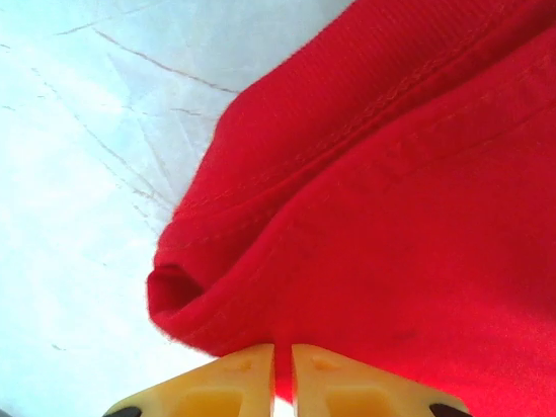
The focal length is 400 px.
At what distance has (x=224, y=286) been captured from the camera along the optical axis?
0.265 feet

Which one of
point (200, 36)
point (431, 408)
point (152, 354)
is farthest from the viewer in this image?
point (152, 354)

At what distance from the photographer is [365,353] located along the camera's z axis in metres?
0.090

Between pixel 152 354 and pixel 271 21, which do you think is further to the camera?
pixel 152 354

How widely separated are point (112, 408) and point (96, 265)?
0.194ft

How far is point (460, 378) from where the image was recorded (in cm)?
9.1

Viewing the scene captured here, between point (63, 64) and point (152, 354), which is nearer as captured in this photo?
point (63, 64)

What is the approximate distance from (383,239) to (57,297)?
4.05 inches

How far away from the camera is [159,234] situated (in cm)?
10.4

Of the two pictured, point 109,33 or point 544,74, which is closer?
point 544,74

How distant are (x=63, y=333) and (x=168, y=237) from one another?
67 millimetres

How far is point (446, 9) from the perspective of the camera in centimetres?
6.6

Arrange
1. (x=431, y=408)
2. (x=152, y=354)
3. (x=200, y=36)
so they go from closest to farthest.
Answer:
(x=431, y=408), (x=200, y=36), (x=152, y=354)

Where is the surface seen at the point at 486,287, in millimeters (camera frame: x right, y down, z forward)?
(44, 17, 82)

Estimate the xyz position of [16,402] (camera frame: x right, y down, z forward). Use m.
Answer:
(-0.103, 0.076, 0.154)

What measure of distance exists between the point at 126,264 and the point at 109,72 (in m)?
0.052

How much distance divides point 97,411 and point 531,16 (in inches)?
6.69

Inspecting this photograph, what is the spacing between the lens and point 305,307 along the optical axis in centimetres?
8.4

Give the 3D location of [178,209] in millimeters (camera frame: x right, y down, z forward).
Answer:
(-24, 0, 97)

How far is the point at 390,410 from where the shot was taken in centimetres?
6.5

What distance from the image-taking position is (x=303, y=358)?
3.13 inches

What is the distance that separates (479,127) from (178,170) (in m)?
0.065

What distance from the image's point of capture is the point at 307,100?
0.245 feet
